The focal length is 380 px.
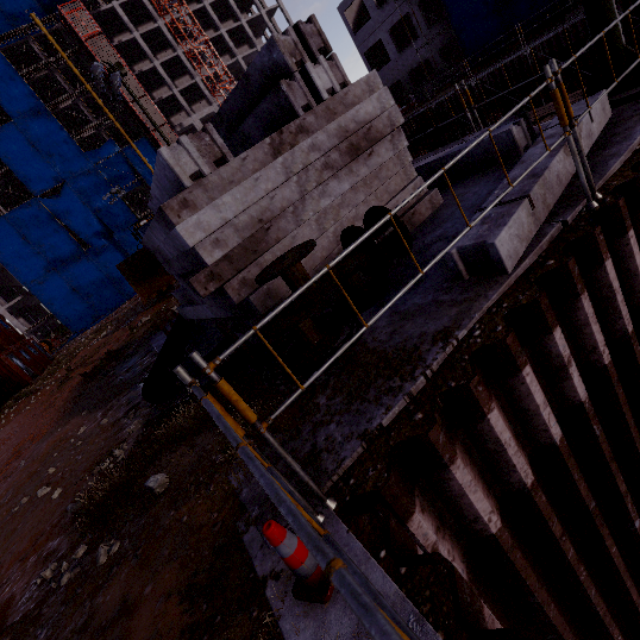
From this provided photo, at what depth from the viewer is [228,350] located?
2.21 m

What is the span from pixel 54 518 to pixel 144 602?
3.36m

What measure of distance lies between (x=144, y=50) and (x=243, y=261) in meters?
65.7

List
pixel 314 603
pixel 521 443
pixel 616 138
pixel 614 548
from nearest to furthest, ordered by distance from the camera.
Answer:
pixel 314 603 → pixel 521 443 → pixel 614 548 → pixel 616 138

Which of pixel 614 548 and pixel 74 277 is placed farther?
pixel 74 277

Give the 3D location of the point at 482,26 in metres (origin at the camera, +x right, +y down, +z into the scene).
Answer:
(12.15, -21.90, 27.94)

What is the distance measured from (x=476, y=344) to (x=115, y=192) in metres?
52.9

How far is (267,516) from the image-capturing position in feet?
9.34

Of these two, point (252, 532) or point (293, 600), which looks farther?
point (252, 532)

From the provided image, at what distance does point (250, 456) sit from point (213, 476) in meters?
2.86

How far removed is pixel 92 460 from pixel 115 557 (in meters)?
3.21

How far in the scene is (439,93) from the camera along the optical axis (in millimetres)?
32913

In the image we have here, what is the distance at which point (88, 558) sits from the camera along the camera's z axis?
3.87 meters

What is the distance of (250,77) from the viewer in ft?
19.3

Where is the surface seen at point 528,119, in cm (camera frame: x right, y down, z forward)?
(364, -349, 648)

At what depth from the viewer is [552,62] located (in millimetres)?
3358

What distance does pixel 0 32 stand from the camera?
4873 centimetres

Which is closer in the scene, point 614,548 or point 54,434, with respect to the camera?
point 614,548

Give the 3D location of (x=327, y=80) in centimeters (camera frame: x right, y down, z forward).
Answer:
(12, -347, 549)

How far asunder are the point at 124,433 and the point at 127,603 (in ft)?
12.6

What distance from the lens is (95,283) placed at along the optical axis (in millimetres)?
51865

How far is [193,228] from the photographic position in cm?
482

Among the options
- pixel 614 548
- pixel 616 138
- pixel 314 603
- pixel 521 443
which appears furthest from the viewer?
pixel 616 138
